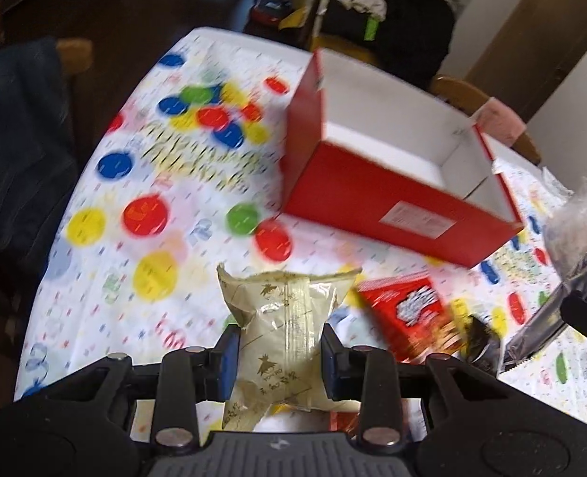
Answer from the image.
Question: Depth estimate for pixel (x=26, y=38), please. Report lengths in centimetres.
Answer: 145.9 cm

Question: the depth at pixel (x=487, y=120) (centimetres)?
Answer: 94.6 cm

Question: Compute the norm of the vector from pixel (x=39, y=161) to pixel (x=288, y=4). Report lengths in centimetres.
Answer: 282.7 cm

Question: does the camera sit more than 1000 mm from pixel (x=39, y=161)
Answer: No

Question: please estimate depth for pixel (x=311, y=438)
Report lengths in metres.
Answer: 0.059 m

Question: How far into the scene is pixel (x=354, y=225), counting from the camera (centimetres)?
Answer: 38.6 cm

